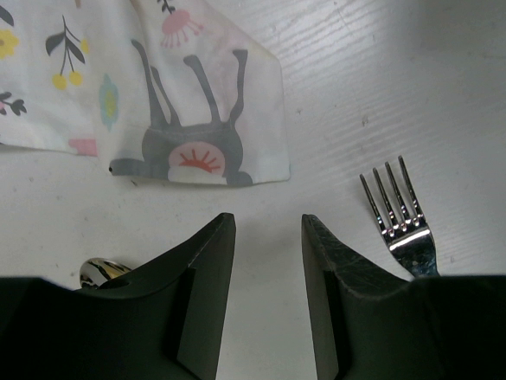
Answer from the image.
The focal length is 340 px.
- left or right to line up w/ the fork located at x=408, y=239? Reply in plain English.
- With the gripper as reference, the fork located at x=408, y=239 sits to the right.
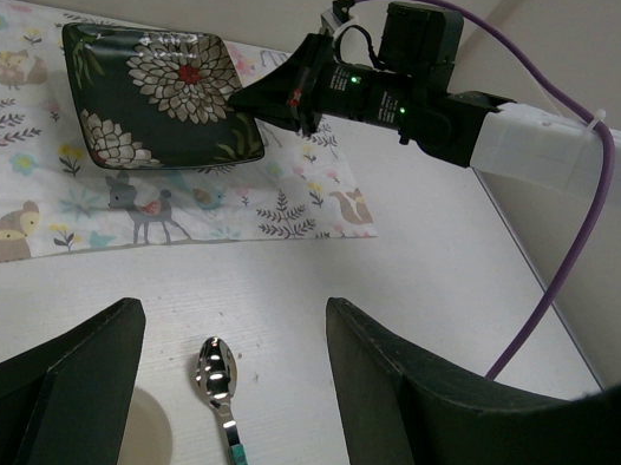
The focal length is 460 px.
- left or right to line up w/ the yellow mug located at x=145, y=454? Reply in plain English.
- With the gripper as reference, the yellow mug located at x=145, y=454 sits to the left.
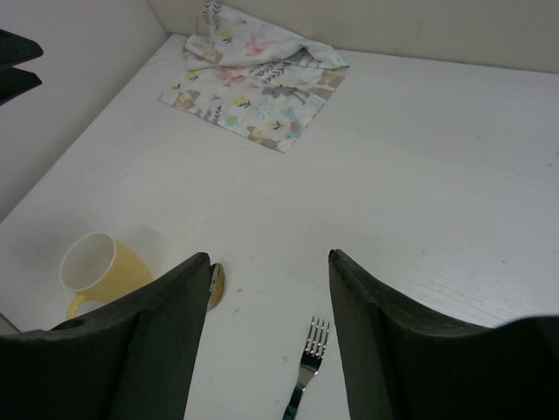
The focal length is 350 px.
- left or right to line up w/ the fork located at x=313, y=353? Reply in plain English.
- With the gripper as reference, the fork located at x=313, y=353 sits to the right.
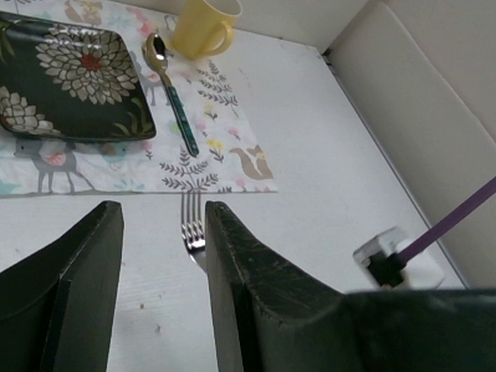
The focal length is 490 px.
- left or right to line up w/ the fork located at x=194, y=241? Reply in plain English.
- With the gripper as reference, the fork located at x=194, y=241 sits to the right.
